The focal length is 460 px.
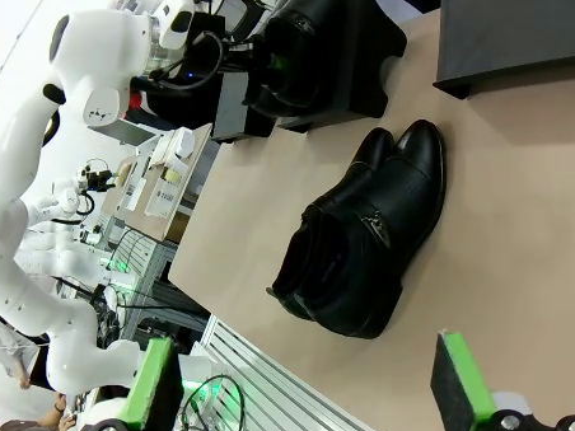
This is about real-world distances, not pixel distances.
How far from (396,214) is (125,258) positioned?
92.32 inches

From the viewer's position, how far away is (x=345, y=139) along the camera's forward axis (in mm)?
738

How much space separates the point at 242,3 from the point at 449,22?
13.775 feet

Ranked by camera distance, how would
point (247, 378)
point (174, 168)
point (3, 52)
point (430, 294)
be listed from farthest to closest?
point (3, 52), point (174, 168), point (247, 378), point (430, 294)

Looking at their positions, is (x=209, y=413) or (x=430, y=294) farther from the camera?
(x=209, y=413)

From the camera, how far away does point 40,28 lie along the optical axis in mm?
4764

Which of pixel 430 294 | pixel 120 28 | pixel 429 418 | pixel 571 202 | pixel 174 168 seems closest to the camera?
pixel 571 202

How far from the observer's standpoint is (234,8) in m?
4.188

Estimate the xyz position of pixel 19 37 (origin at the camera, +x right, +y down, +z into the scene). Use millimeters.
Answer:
(-3232, -2158, 4617)

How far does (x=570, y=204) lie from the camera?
0.361 metres

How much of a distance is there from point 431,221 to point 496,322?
0.484ft

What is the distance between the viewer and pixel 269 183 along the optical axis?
922 millimetres

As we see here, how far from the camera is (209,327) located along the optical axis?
1218 mm

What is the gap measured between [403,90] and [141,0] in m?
5.913

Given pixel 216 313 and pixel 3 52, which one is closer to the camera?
pixel 216 313

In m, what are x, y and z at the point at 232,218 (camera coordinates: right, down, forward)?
(-0.122, 0.005, 1.011)

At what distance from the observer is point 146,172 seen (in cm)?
285.2

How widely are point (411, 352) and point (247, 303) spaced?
1.291ft

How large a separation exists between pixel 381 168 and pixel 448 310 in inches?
7.34

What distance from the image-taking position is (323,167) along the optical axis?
0.764 m

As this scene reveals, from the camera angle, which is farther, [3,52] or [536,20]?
[3,52]

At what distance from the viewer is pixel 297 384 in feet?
2.642

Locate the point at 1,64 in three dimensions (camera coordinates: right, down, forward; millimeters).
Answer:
(-3374, -1798, 4509)
